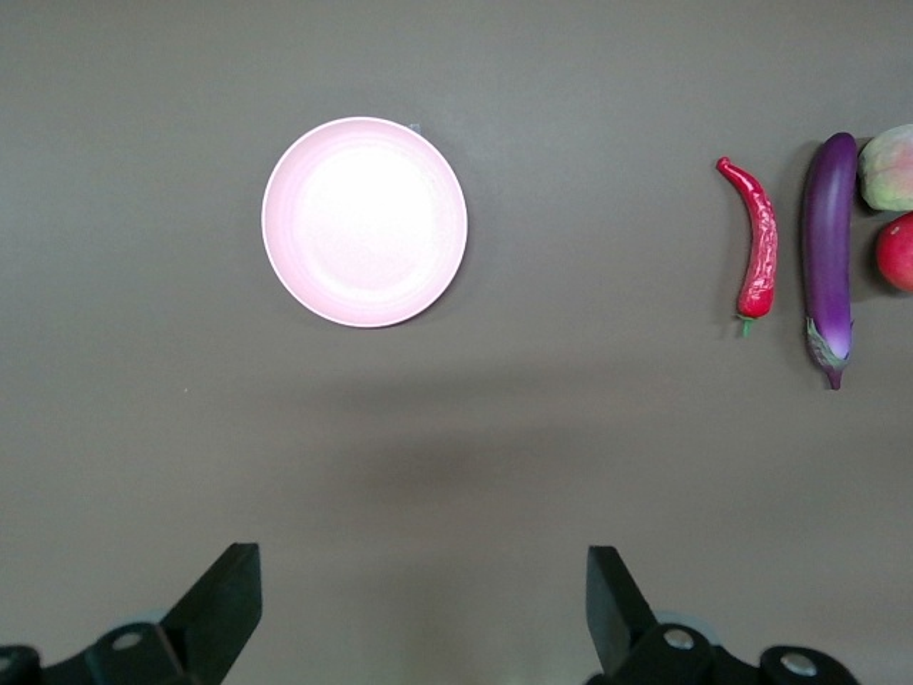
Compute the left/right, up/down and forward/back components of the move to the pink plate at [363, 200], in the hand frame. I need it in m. 0.086 metres left, 0.173 metres up, 0.393 metres forward.
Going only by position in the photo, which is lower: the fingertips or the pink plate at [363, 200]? The fingertips.
